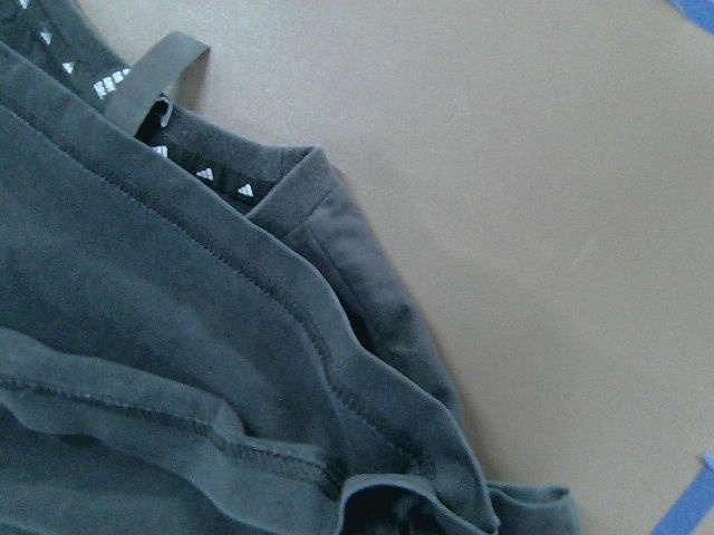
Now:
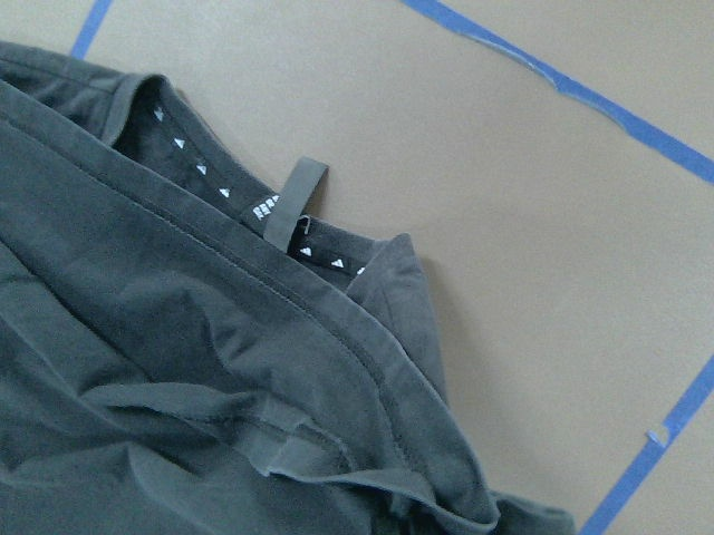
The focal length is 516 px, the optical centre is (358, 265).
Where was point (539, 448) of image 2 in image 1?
[542, 474]
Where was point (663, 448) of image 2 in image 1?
out of view
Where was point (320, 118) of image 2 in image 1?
out of view
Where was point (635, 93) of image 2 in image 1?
out of view
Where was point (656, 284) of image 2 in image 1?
out of view
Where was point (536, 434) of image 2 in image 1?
[538, 451]
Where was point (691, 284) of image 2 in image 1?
out of view
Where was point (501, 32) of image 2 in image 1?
out of view
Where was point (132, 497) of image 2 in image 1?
out of view
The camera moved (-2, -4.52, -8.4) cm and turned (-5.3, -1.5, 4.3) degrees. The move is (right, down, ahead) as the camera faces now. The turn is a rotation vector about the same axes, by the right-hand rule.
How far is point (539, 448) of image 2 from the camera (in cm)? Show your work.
In image 1: (542, 474)
Lens distortion: small
With the camera's turn undone = (542, 474) rotated by (5.3, 1.5, -4.3) degrees = (565, 408)
Shift in y = 408 - 448 = -40 px
Pixels from centre = 408 - 265 = 143 px
Depth = (focal length * move down - pixels from centre * move ahead) / shift = (516 * (-4.52) - 143 * (-8.4)) / (-40) = (-2332.32 - (-1201.2)) / (-40) = -1131.12 / (-40) = 28.3 cm
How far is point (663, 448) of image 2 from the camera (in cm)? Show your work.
In image 1: out of view, so can't triangulate
Depth ≈ 26.6 cm
